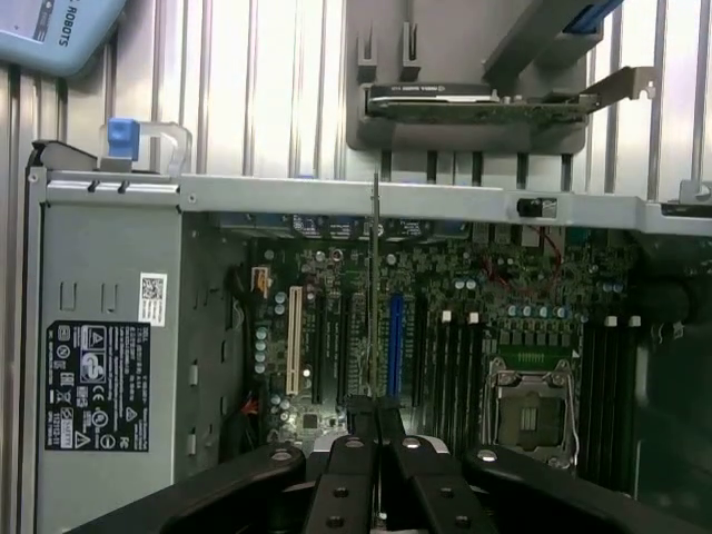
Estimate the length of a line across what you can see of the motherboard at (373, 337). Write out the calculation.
Actual span ≈ 27.8 cm
Opposite edges: (252, 331), (586, 349)
Span in the image = √((586 − 252)² + (349 − 331)²) = 334 px
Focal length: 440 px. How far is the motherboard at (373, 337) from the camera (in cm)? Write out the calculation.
Depth = focal length × actual span / span in the image = 440 × 27.8 / 334 = 36.6 cm
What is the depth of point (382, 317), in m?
0.36
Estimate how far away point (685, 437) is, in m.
0.32
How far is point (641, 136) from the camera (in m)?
0.39
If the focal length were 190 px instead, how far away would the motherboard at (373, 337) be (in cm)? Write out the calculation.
Depth = focal length × actual span / span in the image = 190 × 27.8 / 334 = 15.8 cm
